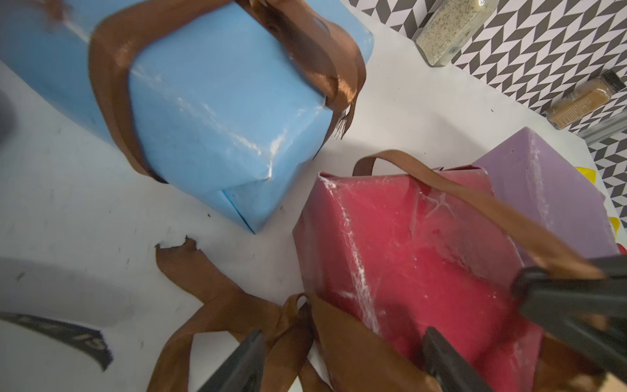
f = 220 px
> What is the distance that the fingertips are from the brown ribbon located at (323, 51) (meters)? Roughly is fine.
Roughly 0.12 m.
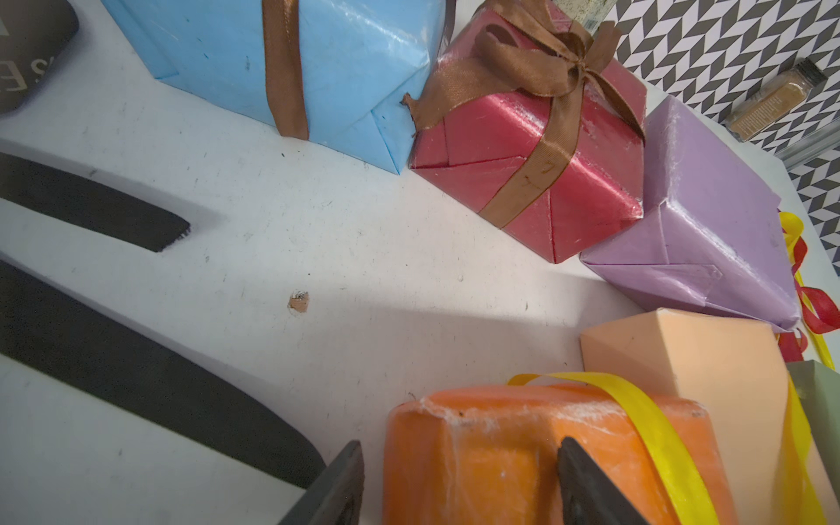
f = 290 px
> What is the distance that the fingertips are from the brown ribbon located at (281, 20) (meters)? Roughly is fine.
Roughly 0.17 m.
